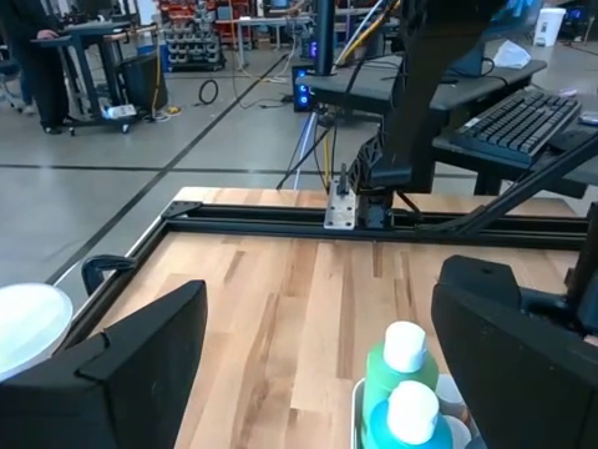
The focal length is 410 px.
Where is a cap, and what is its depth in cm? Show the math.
Location: (406, 337)
Edge pixels: (404, 322), (404, 372)
Apparent size = 372 - 322 = 50 px
True size ≈ 3.2 cm
Distance = focal length * true size / apparent size = 410 * 3.2 / 50 = 26.2 cm
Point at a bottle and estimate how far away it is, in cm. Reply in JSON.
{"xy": [409, 425], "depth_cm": 22.2}
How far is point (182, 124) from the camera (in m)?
4.135
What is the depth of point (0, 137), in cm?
398.3
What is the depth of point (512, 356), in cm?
7.5
